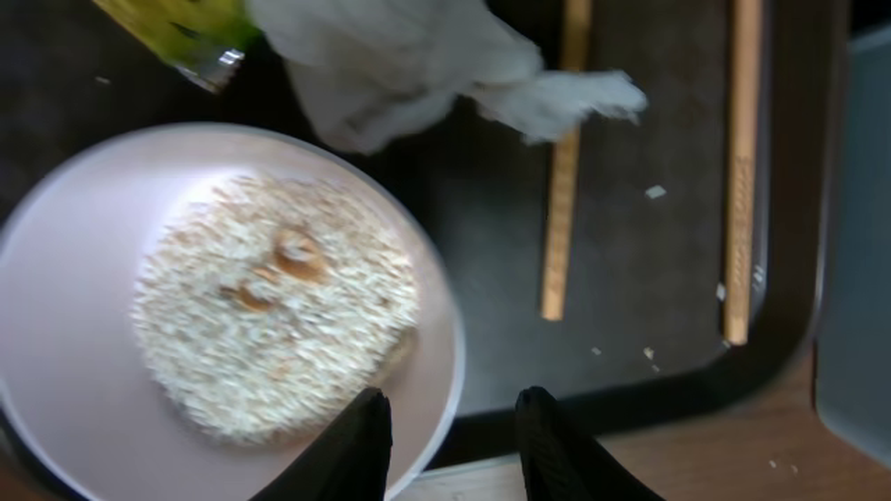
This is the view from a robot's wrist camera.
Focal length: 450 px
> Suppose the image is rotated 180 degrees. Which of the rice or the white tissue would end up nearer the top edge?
the rice
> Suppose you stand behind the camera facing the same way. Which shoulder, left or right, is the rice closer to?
left
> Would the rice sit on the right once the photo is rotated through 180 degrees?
yes
